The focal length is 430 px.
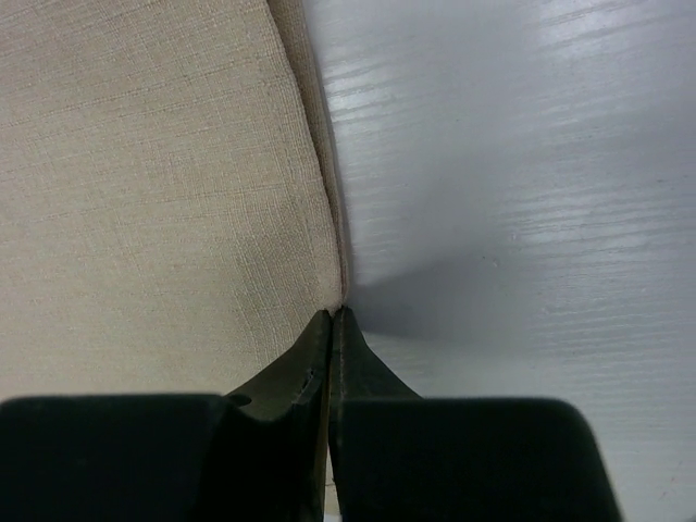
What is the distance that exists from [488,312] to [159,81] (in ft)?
0.417

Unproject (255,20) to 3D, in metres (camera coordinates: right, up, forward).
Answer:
(-0.026, 0.068, 0.118)

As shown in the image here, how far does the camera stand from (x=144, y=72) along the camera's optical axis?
0.132m

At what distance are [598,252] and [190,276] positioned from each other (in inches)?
5.37

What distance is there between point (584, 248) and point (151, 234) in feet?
0.473

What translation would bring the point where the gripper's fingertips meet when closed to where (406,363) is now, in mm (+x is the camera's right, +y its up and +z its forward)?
(25, -16, 4)

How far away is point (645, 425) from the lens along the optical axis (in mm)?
142

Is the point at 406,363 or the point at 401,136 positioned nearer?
the point at 401,136

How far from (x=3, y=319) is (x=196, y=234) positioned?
11.8cm

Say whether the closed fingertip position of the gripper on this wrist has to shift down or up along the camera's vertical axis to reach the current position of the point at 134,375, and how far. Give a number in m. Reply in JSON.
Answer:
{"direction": "down", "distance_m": 0.030}

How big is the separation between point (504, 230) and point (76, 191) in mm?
150

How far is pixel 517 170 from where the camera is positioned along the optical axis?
11.9 centimetres

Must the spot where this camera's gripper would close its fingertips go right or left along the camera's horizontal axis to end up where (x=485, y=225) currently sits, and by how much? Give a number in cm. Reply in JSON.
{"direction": "right", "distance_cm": 4.5}

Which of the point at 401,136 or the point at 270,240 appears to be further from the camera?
the point at 270,240

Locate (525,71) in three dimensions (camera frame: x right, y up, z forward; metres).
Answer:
(0.045, 0.049, 0.109)

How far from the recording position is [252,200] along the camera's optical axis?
0.141m

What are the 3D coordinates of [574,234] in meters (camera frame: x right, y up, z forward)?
(0.064, 0.009, 0.122)

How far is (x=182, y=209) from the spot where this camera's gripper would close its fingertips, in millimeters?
66

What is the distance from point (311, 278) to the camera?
5.71 inches

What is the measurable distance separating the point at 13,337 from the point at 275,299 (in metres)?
0.138

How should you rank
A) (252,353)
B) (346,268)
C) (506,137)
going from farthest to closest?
(252,353) → (346,268) → (506,137)

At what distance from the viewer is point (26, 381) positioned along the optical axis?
0.682 feet

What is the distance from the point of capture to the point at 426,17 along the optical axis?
0.110 meters

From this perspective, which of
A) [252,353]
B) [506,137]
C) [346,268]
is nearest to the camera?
[506,137]

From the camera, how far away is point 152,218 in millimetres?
154

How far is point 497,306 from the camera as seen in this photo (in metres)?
0.137

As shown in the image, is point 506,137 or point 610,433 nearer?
point 506,137
